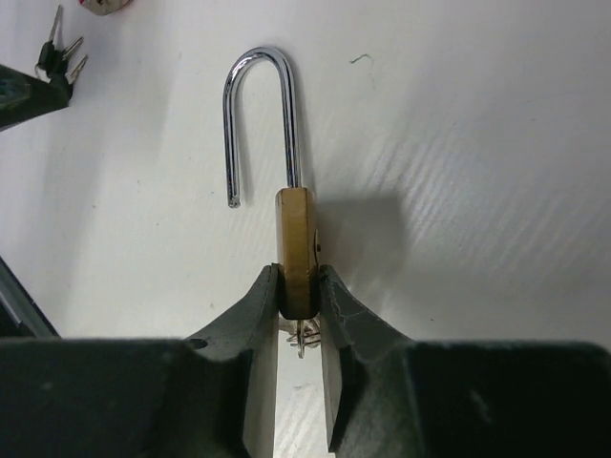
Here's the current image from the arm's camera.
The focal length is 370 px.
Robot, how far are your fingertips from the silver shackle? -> 11.7 cm
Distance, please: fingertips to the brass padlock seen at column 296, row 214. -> 3.1 cm
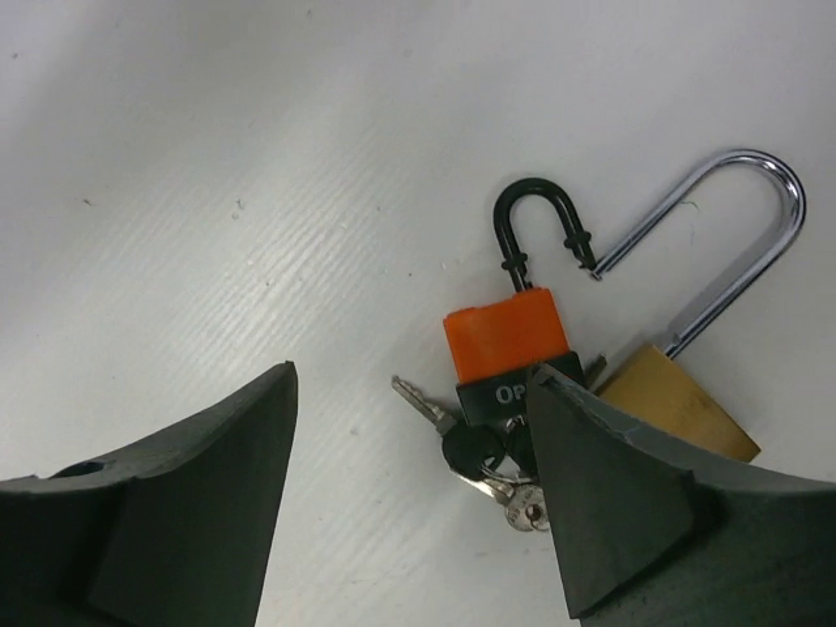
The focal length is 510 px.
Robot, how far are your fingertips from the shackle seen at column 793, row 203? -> 16.0 cm
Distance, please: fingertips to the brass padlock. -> 9.5 cm
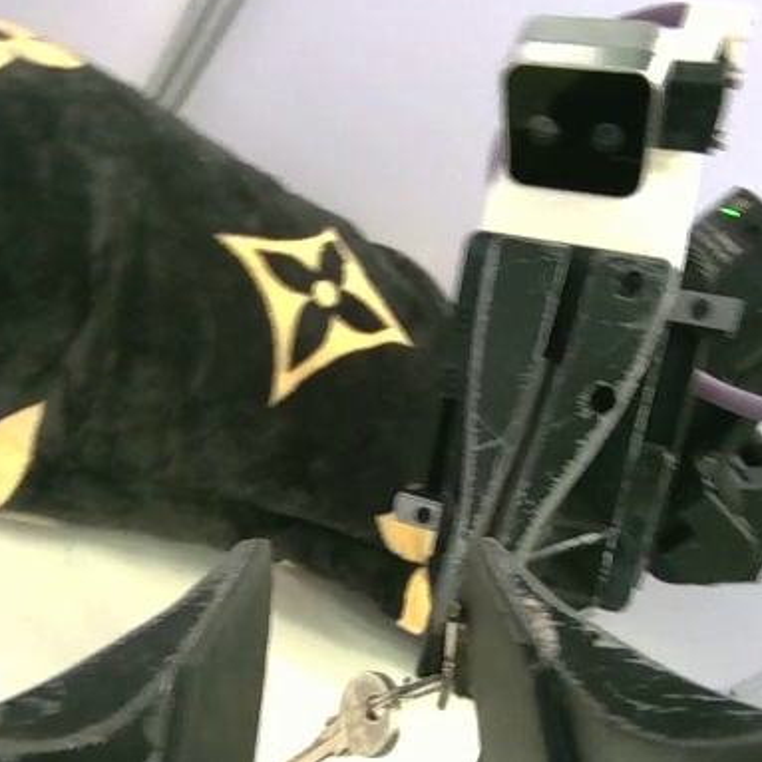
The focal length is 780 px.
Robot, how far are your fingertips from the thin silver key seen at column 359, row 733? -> 5.9 cm
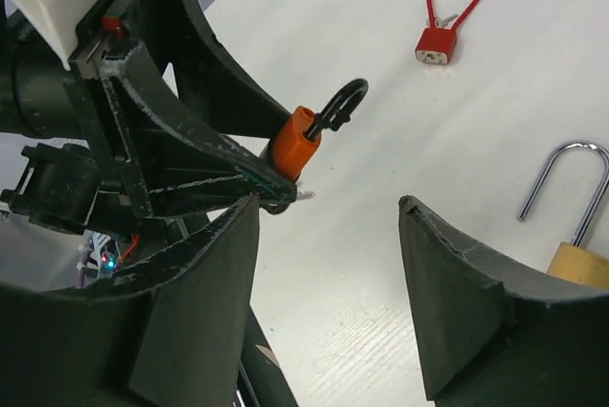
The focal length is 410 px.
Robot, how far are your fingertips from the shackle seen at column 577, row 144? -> 25.3 cm
